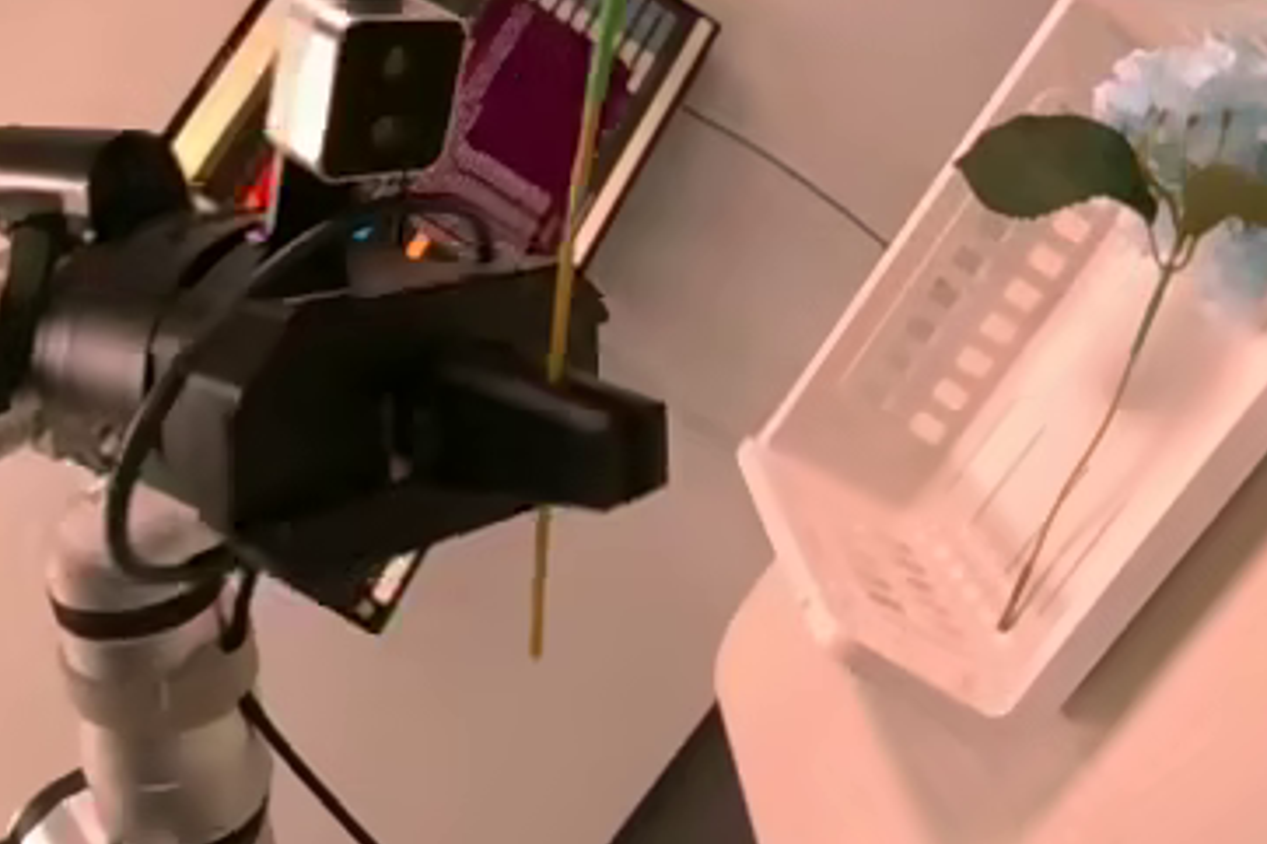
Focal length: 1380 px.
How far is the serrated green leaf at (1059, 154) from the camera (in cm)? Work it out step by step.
Physical span ≈ 4.6 cm
Endpoints: (1057, 207), (1062, 116)
Span in pixels = √((1062 - 1057)² + (207 - 116)²) = 91 px
Distance from the camera = focal length · physical span / span in pixels = 1380 · 4.6 / 91 = 69.8 cm
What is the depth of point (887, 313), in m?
0.849
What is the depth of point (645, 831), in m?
2.788
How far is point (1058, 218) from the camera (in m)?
0.832
